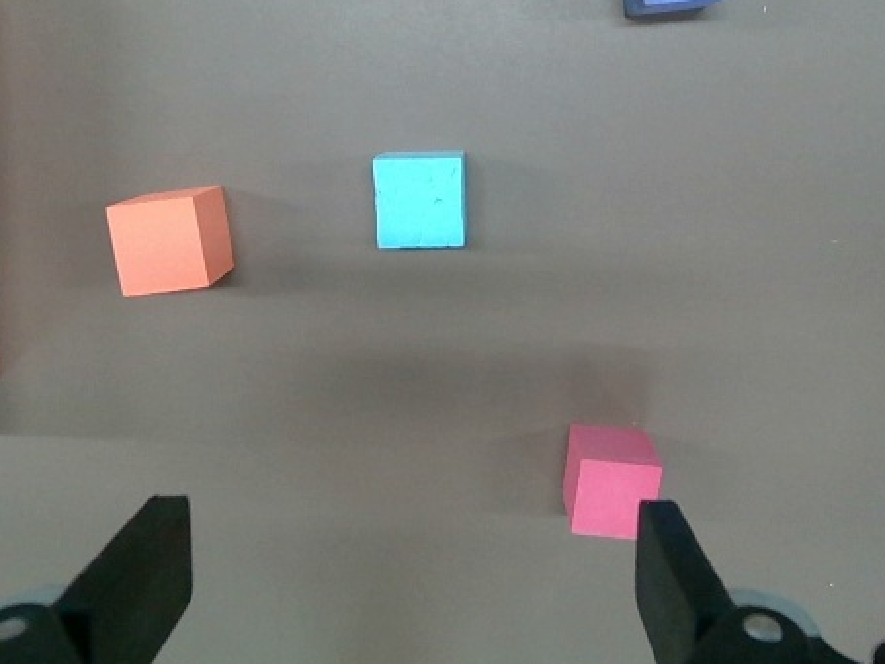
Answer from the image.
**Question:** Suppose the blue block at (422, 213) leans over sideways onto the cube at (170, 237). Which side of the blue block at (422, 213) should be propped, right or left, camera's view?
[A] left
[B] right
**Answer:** [A]

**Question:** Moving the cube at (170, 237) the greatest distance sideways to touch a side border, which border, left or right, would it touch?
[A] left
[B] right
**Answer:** [B]

